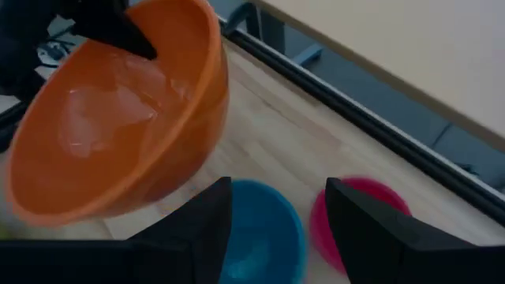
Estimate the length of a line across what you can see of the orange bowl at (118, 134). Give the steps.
True span ~ 18.7 cm
Edge pixels: (12, 204), (221, 47)
Span in the image = sqrt((221 - 12)**2 + (204 - 47)**2) = 261 px
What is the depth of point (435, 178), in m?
0.354
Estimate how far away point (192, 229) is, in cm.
6.3
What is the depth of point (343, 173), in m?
0.376
